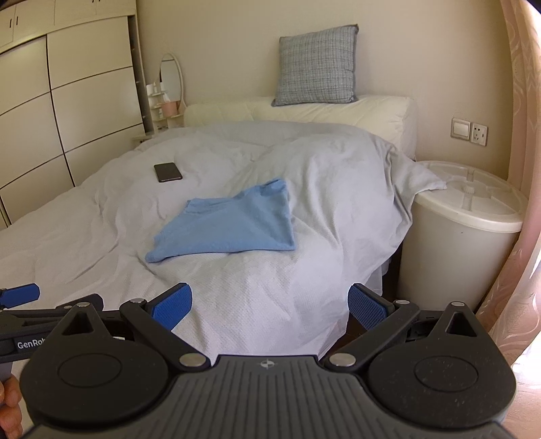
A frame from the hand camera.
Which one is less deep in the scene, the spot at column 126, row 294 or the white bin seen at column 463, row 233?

the spot at column 126, row 294

